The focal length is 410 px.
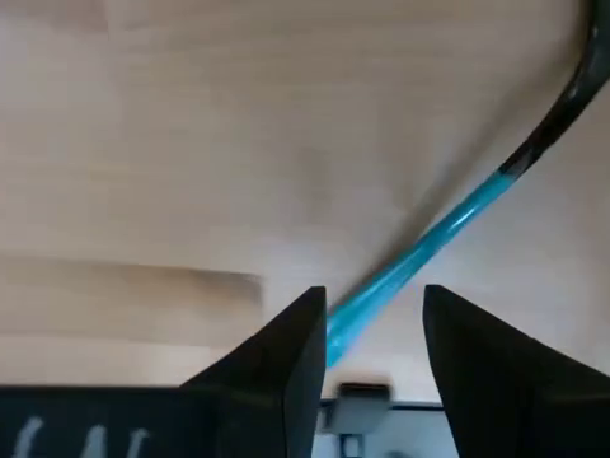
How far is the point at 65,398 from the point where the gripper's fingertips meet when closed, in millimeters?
82

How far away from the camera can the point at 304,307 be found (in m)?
0.090

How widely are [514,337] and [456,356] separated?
0.042ft

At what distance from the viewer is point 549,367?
60 millimetres

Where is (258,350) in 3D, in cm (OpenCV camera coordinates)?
(-0.8, 2.0, 6.9)

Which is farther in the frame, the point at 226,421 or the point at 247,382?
the point at 247,382

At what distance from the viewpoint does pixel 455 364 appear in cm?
8.1

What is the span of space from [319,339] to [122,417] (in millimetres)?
52

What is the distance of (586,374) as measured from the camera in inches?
2.29

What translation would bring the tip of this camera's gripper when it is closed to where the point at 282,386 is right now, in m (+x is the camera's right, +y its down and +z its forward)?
(-0.021, 0.003, -0.049)

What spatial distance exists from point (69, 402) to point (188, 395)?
10 millimetres

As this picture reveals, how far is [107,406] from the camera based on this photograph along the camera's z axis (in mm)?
36

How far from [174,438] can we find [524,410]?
0.049 metres

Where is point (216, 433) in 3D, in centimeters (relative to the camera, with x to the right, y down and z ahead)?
(-0.8, 1.8, 3.6)

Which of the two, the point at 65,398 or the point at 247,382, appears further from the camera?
the point at 247,382

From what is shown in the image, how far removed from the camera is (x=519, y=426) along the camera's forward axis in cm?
5.9

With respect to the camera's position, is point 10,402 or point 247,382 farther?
point 247,382

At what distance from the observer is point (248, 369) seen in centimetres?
6.3

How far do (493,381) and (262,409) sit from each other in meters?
0.041

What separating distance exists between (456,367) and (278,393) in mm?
42

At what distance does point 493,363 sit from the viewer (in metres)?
0.066

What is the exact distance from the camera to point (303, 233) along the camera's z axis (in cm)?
10.8

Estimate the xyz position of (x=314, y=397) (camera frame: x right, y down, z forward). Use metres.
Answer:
(0.002, 0.034, 0.082)
